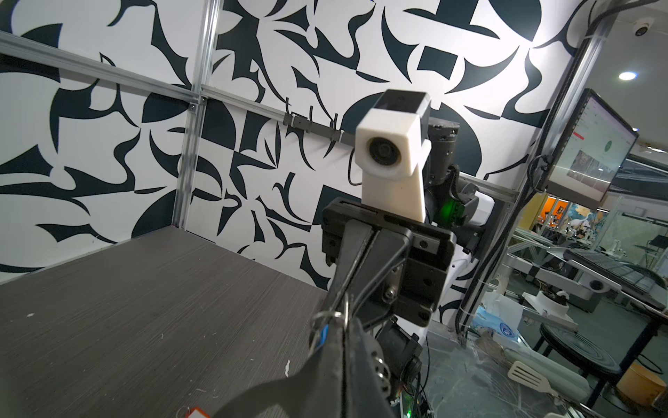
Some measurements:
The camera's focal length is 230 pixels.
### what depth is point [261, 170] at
Roughly 789 mm.

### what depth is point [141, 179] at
Roughly 686 mm.

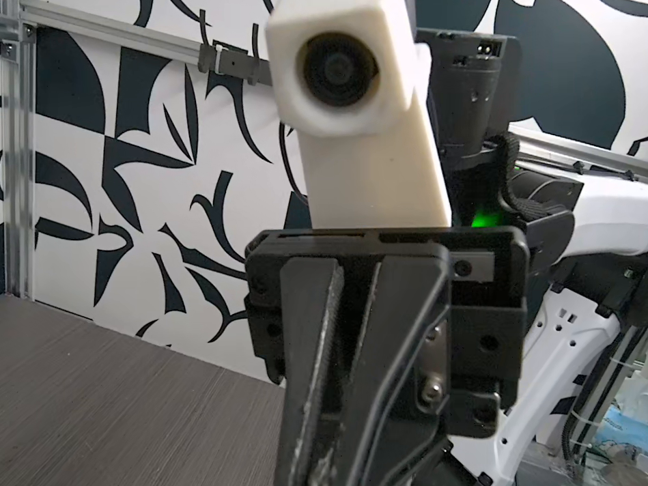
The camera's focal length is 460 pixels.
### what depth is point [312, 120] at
Roughly 125 mm.

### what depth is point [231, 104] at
Roughly 726 mm.

